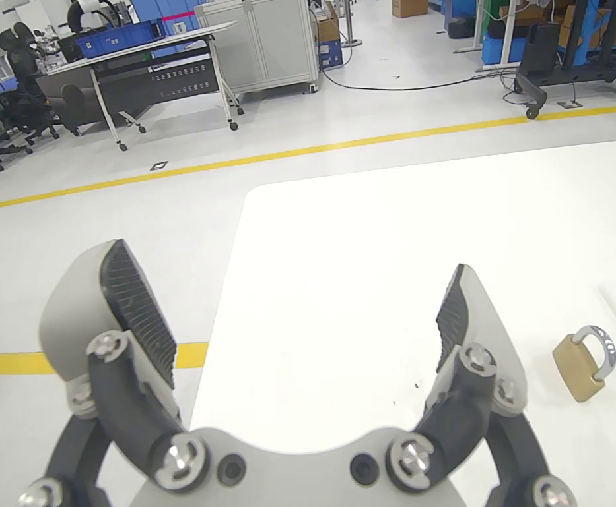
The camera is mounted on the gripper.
Does point (261, 43) fall at a range of less than 18 ft from the camera? Return a boolean. Answer: True
Order point (76, 140) and point (29, 307) by distance to the camera: which is closest? Answer: Point (29, 307).
which is deeper point (49, 96) or point (512, 50) Answer: Point (49, 96).
How far into the scene is point (109, 199), counting from the camera? Answer: About 6.8 ft.
